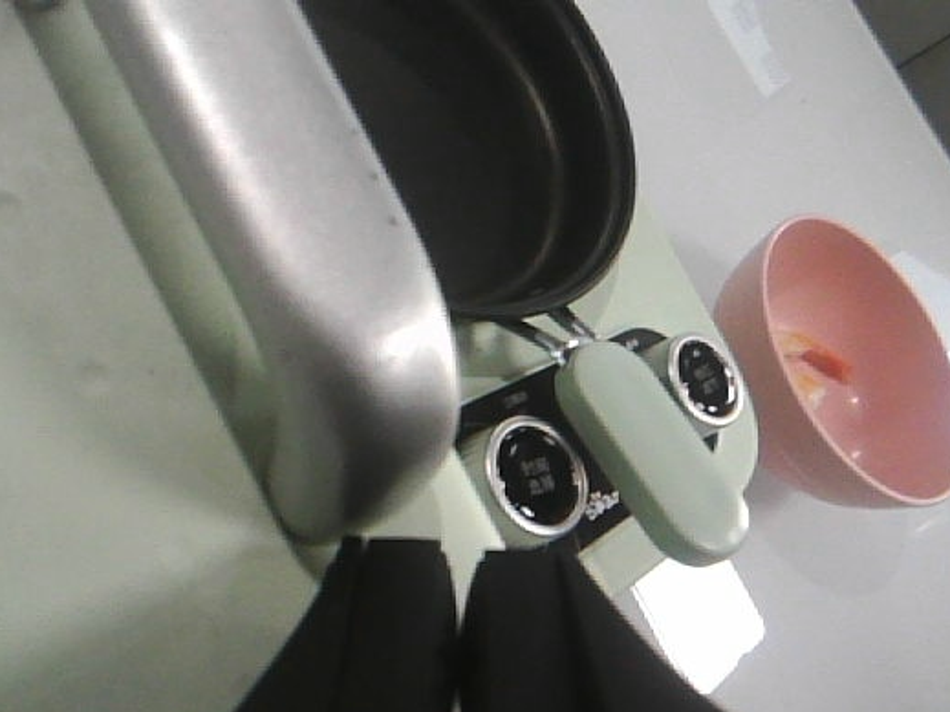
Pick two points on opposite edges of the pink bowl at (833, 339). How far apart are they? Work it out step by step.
Real size ≈ 12.5 cm
Edges: (795, 220), (885, 505)
Size in pixels = √((885 - 795)² + (505 - 220)²) = 299 px
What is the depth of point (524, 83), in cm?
31.0
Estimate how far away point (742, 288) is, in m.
0.368
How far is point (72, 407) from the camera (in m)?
0.114
